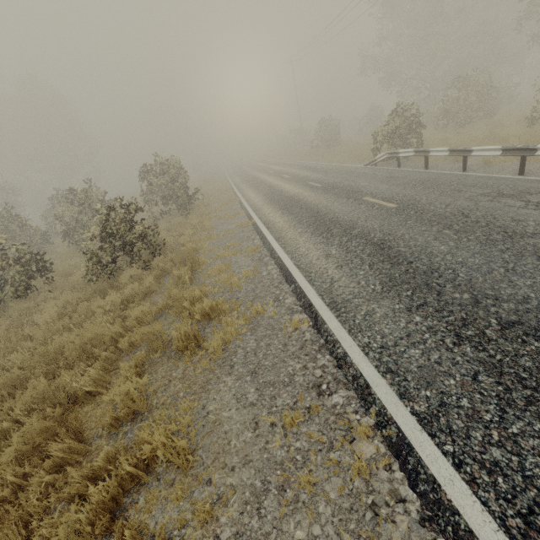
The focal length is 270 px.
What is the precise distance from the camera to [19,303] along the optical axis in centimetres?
851

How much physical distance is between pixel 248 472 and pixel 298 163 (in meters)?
26.0

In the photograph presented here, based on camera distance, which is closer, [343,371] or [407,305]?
[343,371]

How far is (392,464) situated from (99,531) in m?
2.70

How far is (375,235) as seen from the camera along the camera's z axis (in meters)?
6.39

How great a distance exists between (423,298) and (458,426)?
1.97 meters

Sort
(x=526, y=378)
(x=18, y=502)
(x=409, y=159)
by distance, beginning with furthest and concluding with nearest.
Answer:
(x=409, y=159) > (x=18, y=502) > (x=526, y=378)

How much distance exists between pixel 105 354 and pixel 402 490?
519 cm

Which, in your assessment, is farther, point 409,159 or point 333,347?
point 409,159

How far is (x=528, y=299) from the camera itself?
11.4 ft

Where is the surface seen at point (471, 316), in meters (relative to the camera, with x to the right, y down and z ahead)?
(2.60, 0.60, 3.49)

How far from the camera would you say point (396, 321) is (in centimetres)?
381

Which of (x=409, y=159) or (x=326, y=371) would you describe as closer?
(x=326, y=371)

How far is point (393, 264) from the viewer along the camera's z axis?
5090 millimetres

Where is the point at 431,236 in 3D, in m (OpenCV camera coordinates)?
(3.37, -0.69, 5.62)

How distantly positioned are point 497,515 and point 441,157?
48.5 feet

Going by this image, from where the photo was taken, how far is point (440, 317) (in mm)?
3627

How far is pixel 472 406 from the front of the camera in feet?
8.42

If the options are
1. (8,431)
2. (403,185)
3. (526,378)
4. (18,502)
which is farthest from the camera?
(403,185)

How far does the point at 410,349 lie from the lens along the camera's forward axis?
10.9 ft

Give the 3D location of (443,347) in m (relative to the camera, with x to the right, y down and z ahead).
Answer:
(2.06, 0.92, 3.21)

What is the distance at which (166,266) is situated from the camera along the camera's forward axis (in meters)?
8.51

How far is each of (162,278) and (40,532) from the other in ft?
20.4
